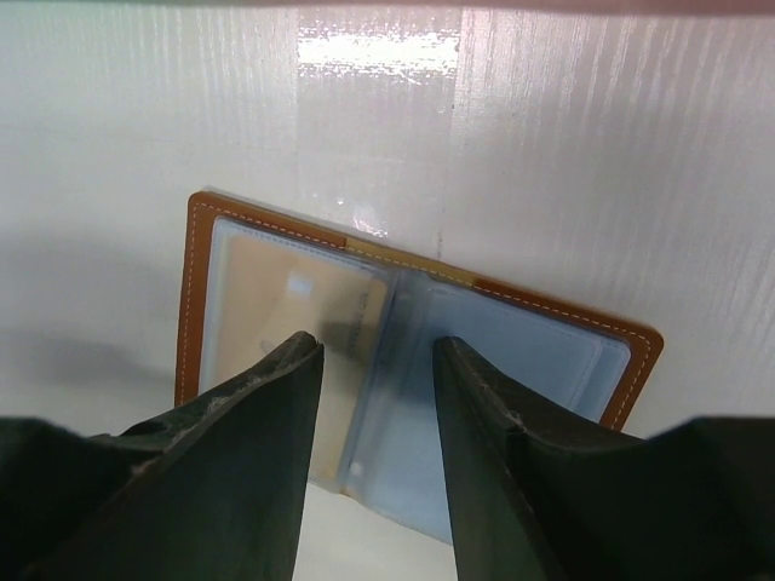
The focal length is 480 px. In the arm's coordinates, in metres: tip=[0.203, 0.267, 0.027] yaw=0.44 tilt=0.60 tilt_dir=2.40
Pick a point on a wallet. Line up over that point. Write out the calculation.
Wallet: pixel (270, 275)
Where the gripper would land: (386, 336)
Offset right in the picture ≈ -0.041 m
Offset up in the picture ≈ 0.018 m
Picture right, in the arm's axes = (cos(yaw), sin(yaw)) = (cos(0.44), sin(0.44)) = (0.905, 0.426)
Picture up, in the arm's axes = (-sin(yaw), cos(yaw)) = (-0.426, 0.905)
Move = offset right × picture right + offset up × picture up = -0.041 × (0.905, 0.426) + 0.018 × (-0.426, 0.905) = (-0.045, -0.001) m
Target = tip + move = (0.203, 0.267) + (-0.045, -0.001) = (0.158, 0.266) m
Distance to move = √((-0.045)² + (-0.001)²) = 0.045 m
Lined up before the move (within 0.02 m)? 0.045 ≥ 0.02, so no
